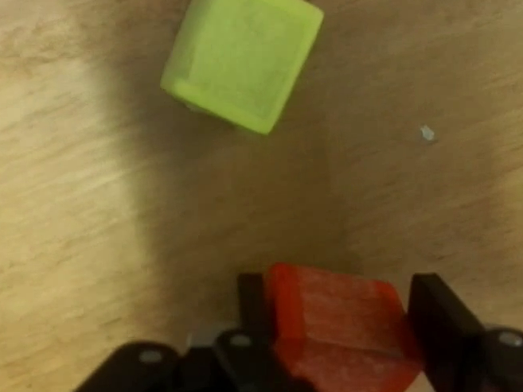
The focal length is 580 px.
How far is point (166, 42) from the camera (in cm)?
16.7
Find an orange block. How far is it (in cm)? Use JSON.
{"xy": [352, 324], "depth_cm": 15.1}
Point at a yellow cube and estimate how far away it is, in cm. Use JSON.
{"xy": [248, 56], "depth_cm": 14.0}
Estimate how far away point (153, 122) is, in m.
0.173
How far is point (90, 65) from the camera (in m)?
0.169
